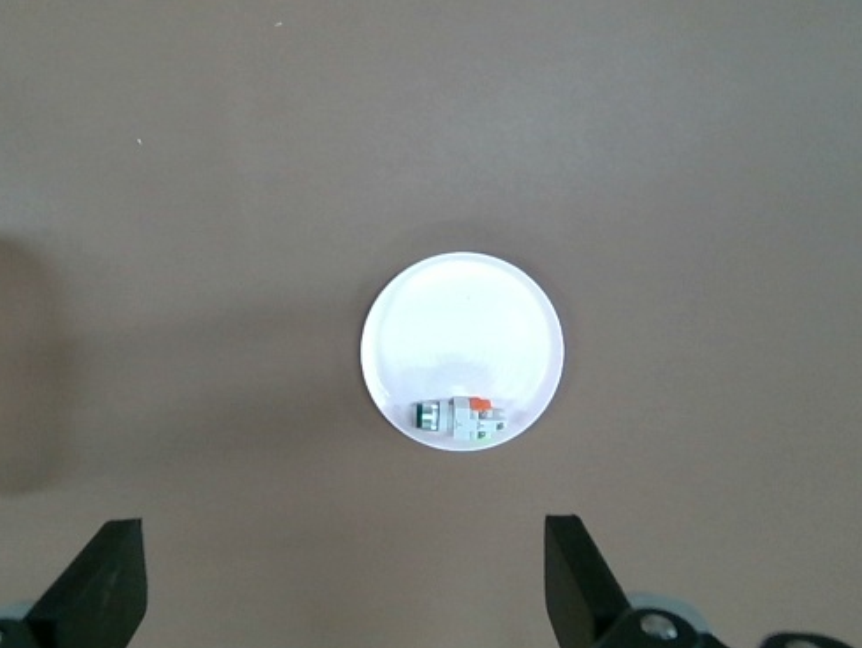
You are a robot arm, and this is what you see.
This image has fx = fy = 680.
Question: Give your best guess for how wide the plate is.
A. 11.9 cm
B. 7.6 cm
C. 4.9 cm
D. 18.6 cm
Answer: D.

